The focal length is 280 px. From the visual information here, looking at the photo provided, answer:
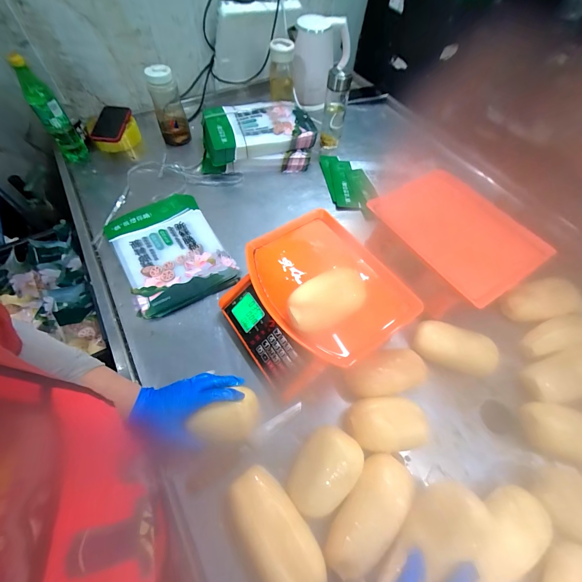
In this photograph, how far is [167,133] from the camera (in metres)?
0.851

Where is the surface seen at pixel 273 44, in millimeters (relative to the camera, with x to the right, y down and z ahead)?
(-49, -708, 812)

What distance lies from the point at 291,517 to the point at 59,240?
754mm

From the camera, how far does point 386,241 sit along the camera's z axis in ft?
1.815

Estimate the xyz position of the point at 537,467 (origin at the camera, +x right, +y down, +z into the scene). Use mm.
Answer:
(377, 271, 434)

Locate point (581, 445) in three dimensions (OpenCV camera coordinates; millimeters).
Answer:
(435, 231, 424)

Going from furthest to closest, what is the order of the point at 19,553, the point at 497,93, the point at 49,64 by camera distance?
the point at 497,93, the point at 49,64, the point at 19,553

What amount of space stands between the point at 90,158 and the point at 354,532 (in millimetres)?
1044

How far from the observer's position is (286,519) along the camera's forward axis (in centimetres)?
39.4

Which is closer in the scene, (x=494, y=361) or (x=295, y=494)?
(x=295, y=494)

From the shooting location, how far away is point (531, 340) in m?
0.532

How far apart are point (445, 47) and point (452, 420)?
1110mm

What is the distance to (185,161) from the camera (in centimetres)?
83.9

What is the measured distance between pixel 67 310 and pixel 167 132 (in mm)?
590

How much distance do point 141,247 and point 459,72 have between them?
1.212 meters

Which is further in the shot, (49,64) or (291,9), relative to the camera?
(291,9)

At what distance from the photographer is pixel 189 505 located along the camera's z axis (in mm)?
438

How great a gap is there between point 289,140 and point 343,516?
0.859m

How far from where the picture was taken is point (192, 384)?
1.521 feet

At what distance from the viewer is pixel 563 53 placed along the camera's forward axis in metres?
1.039

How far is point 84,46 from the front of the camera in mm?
728

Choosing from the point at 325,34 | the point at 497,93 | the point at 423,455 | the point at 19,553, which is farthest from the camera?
the point at 497,93

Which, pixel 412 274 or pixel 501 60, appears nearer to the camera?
pixel 412 274
